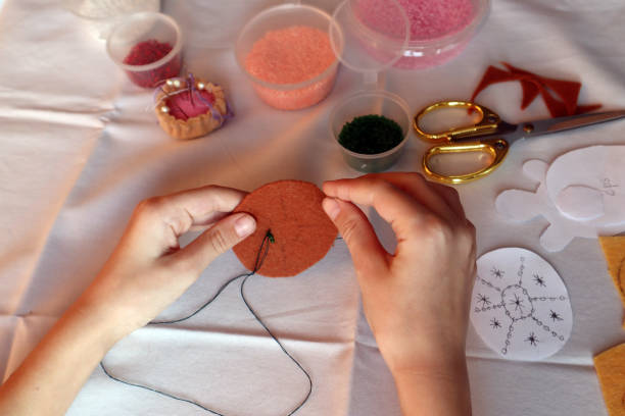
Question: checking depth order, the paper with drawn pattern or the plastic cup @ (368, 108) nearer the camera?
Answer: the paper with drawn pattern

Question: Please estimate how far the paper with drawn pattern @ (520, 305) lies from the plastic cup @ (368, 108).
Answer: 7 inches

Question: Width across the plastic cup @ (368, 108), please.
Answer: 2 inches

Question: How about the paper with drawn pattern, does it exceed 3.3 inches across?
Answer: no

